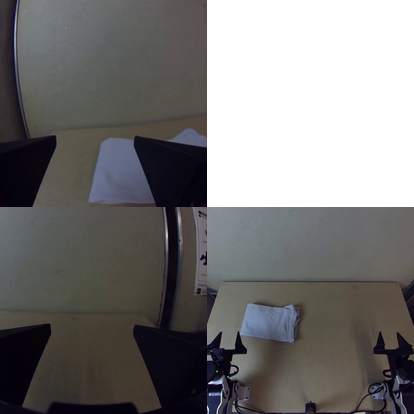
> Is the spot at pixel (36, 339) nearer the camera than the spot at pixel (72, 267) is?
yes
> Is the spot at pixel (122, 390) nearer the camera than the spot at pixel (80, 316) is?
yes
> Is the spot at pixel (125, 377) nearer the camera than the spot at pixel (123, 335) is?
yes
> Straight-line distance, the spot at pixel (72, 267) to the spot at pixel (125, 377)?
453 millimeters
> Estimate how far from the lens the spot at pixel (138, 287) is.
576 millimeters
